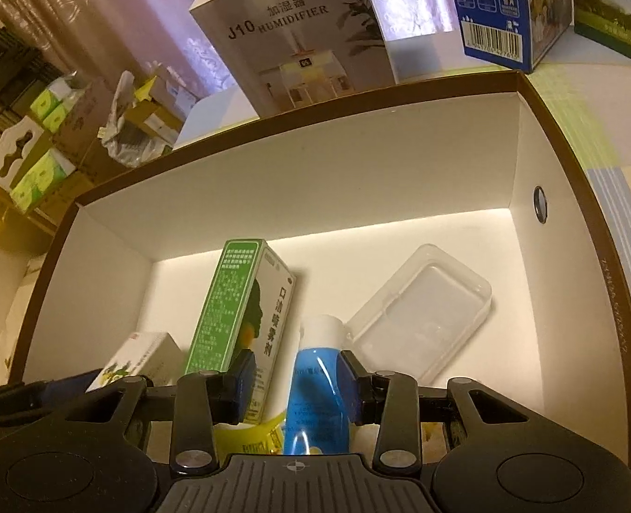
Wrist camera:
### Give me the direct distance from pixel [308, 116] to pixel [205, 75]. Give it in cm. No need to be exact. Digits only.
141

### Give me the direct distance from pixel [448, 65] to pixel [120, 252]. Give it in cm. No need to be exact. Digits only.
41

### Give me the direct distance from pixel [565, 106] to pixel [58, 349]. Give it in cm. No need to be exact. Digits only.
51

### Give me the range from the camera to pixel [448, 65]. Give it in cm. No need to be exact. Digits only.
35

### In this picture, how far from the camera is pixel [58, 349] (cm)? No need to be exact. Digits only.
21

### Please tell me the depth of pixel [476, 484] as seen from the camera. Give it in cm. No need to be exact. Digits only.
5

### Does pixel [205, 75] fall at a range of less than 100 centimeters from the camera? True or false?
False

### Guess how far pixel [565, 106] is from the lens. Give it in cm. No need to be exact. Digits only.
26

